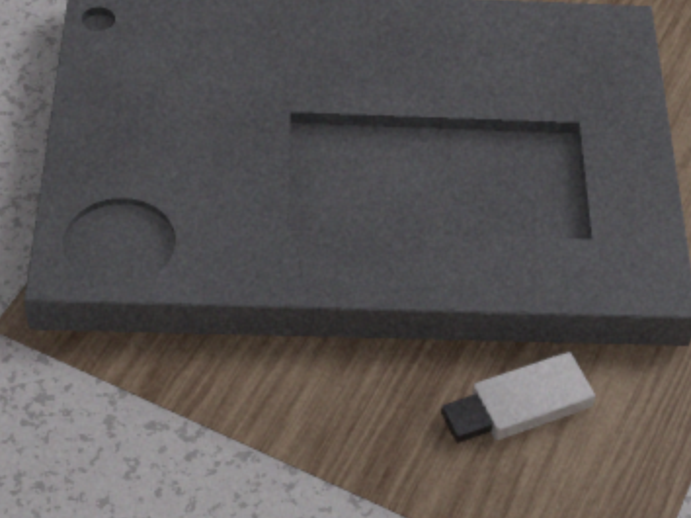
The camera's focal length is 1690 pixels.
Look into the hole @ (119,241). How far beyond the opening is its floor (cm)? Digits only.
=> 0.3
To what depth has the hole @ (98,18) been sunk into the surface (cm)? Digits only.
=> 0.4
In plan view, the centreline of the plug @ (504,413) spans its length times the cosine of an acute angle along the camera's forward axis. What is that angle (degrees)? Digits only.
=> 64
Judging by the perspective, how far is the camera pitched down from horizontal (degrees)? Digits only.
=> 53
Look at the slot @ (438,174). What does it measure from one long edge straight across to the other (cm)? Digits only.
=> 5.1
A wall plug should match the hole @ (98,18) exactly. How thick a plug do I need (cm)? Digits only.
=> 1.2
